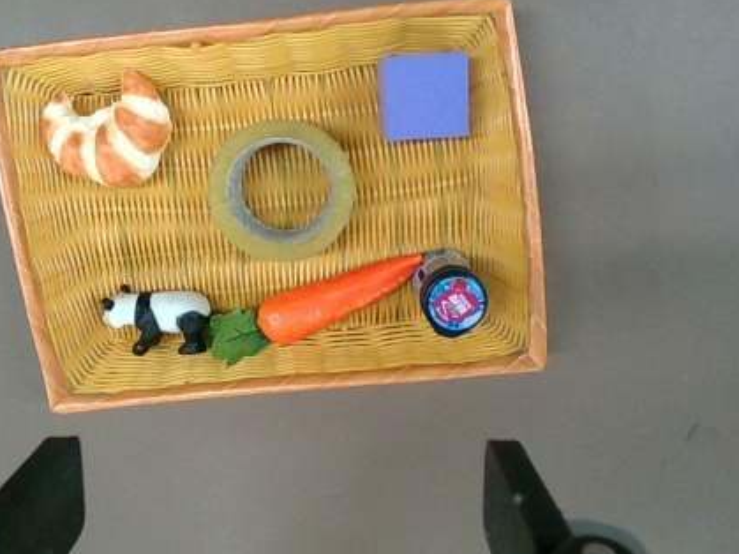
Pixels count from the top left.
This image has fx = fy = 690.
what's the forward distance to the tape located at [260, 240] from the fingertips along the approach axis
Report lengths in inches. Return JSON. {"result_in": 14.6}
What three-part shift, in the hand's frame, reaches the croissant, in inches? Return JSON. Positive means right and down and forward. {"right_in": -5.9, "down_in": -3.5, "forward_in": 14.4}
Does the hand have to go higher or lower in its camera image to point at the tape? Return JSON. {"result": "up"}
